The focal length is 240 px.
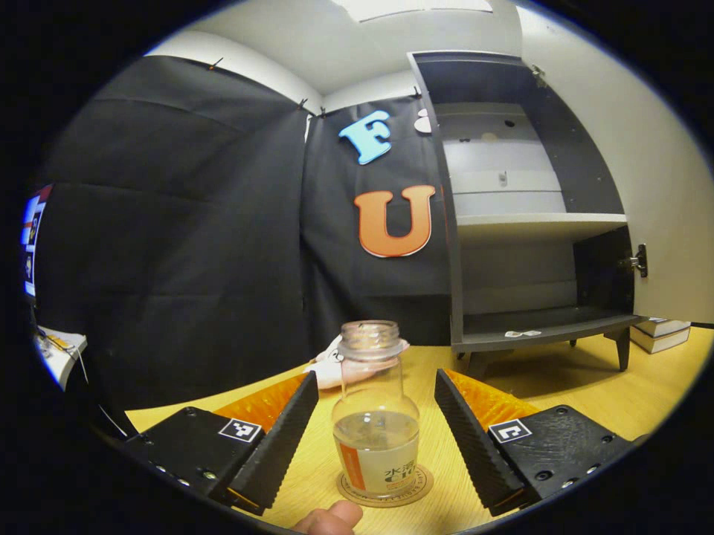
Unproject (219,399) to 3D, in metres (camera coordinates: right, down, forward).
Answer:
(-0.267, 0.272, 0.323)

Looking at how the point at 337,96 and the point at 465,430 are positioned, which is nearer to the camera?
the point at 465,430

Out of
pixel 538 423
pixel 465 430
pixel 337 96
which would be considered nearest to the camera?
pixel 538 423

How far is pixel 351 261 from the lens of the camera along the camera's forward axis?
88.0 cm

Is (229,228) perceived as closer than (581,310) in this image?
No

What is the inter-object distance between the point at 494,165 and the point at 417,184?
336mm

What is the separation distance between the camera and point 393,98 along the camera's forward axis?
916 millimetres

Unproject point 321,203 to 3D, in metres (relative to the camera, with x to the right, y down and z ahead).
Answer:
(-0.150, -0.297, 0.945)

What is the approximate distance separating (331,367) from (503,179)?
0.66 m

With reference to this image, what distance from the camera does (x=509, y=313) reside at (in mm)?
458

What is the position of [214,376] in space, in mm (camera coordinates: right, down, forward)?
(-512, 421, 642)

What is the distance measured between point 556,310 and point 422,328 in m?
0.45

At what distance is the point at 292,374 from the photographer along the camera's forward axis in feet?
1.57

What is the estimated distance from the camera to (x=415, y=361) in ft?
1.78

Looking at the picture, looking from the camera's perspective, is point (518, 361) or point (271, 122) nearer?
point (518, 361)

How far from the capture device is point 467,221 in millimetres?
301

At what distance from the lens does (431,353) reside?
1.963ft

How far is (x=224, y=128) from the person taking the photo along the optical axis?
708mm

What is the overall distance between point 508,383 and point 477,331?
14.9 centimetres

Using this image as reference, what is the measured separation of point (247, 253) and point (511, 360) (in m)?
0.89

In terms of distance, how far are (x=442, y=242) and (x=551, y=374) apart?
57.8 centimetres

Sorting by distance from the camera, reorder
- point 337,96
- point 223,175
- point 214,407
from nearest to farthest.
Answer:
point 214,407
point 223,175
point 337,96

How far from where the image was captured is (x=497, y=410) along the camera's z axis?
0.08m
